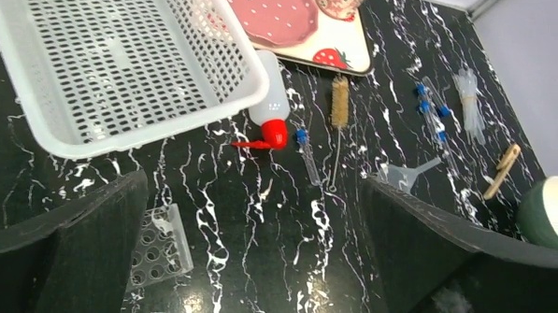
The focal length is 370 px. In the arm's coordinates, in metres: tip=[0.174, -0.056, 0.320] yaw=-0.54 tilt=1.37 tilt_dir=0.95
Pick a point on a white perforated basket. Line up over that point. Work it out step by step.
White perforated basket: at (126, 50)
Spot straight below the gripper: (157, 273)
Offset right in the picture ≈ -0.082 m
Offset up in the picture ≈ 0.291 m
Picture right, in the arm's axes = (cos(yaw), sin(yaw)) = (cos(-0.54), sin(-0.54)) = (0.858, -0.514)
Picture up, in the arm's axes = (-sin(yaw), cos(yaw)) = (0.514, 0.858)
Move = offset right × picture right + offset up × picture up = -0.082 × (0.858, -0.514) + 0.291 × (0.514, 0.858) = (0.079, 0.292) m
Goal = tip + move = (0.174, -0.056) + (0.079, 0.292) = (0.253, 0.236) m
Length of the move = √(0.079² + 0.292²) = 0.302 m
Already lined up (within 0.02 m)? 0.302 ≥ 0.02, so no
